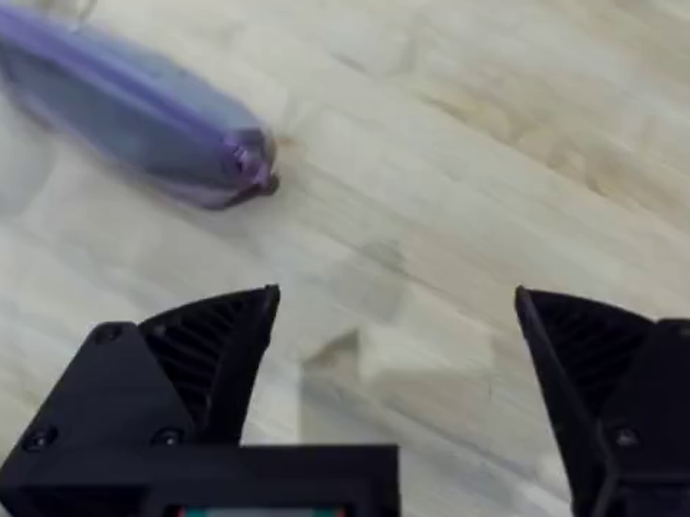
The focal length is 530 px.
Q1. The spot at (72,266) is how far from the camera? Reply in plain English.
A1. The spot at (72,266) sits about 41.7 cm away.

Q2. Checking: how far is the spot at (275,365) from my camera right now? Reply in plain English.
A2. I'd estimate 39.9 cm.

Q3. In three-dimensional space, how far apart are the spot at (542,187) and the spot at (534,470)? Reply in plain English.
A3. 21.8 cm

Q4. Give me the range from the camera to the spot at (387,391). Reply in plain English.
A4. Estimated at 39.1 cm.

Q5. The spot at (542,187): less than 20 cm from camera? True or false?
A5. False.

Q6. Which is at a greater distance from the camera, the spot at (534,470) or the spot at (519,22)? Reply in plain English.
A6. The spot at (519,22) sits farther back.

